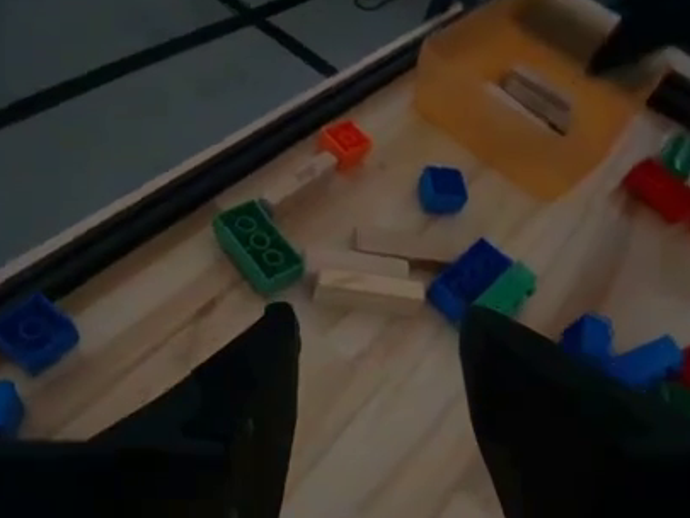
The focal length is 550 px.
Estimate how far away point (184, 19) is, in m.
1.926
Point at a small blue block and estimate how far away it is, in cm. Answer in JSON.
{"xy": [34, 334], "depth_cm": 29.7}
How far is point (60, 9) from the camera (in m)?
1.807
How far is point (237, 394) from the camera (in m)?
0.068
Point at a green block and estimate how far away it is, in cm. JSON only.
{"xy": [258, 249], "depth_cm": 36.5}
